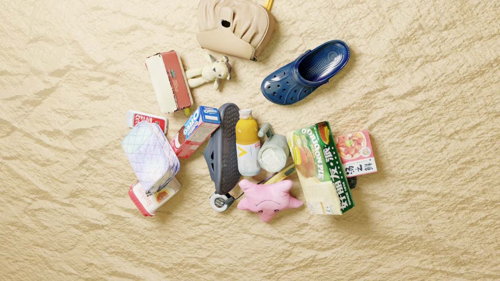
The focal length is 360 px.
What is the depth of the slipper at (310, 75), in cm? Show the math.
Edge pixels: (266, 98), (348, 46)
Actual size across the line of sight ≈ 25.3 cm
Size in the image = √((348 - 266)² + (98 - 46)²) = 97 px
Distance = focal length · actual size / size in the image = 360 · 25.3 / 97 = 93.9 cm
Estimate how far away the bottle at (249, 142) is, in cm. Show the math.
Edge pixels: (246, 108), (249, 176)
Actual size across the line of sight ≈ 19.2 cm
Size in the image = √((249 - 246)² + (176 - 108)²) = 68 px
Distance = focal length · actual size / size in the image = 360 · 19.2 / 68 = 101.6 cm
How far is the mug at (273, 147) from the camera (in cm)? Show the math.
Edge pixels: (269, 123), (270, 172)
Actual size across the line of sight ≈ 13.7 cm
Size in the image = √((270 - 269)² + (172 - 123)²) = 49 px
Distance = focal length · actual size / size in the image = 360 · 13.7 / 49 = 100.7 cm
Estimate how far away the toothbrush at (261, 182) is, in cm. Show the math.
Edge pixels: (223, 202), (278, 172)
Actual size across the line of sight ≈ 18.8 cm
Size in the image = √((278 - 223)² + (202 - 172)²) = 63 px
Distance = focal length · actual size / size in the image = 360 · 18.8 / 63 = 107.4 cm
